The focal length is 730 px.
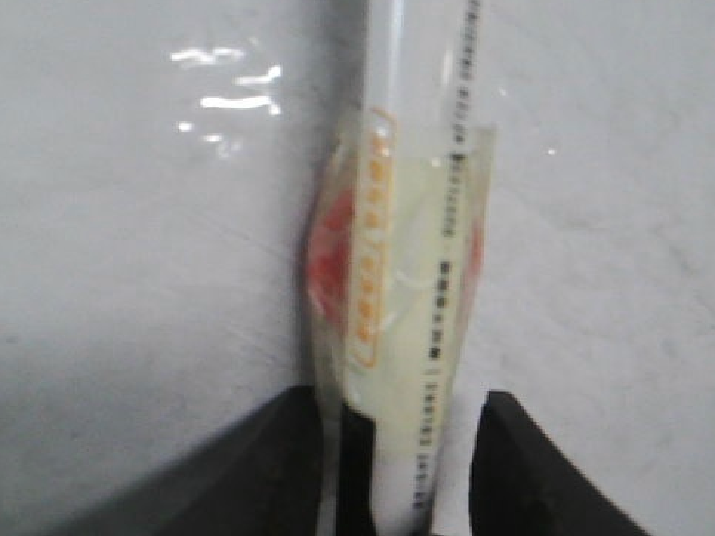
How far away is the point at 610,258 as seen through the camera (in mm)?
152

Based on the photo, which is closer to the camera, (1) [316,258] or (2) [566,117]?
(1) [316,258]

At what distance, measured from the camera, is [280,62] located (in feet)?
0.351

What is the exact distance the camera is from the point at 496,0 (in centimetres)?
12.6

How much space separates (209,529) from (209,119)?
5.6 cm

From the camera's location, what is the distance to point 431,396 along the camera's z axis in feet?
0.344

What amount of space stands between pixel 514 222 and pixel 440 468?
0.051m

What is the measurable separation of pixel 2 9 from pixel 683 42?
4.75 inches

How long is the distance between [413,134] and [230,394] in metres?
0.051

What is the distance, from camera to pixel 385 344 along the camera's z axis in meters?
0.102

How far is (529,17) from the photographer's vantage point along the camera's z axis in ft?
0.425

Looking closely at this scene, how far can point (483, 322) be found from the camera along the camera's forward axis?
14.4 cm

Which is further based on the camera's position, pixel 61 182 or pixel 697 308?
pixel 697 308

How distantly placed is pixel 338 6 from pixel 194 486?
7.7cm

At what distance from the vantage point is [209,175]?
107 millimetres

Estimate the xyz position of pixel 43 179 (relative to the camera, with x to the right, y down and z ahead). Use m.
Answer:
(-0.042, -0.012, 0.100)

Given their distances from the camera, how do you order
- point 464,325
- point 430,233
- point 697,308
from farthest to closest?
point 697,308
point 464,325
point 430,233

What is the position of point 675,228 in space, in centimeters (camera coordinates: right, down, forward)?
(6.9, -0.9, 15.6)

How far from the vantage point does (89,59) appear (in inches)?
3.86

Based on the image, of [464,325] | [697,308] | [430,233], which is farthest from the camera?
[697,308]

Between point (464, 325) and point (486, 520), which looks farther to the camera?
point (464, 325)

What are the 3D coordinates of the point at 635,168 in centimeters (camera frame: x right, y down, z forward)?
(5.7, -2.1, 14.7)

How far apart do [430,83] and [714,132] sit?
87 mm
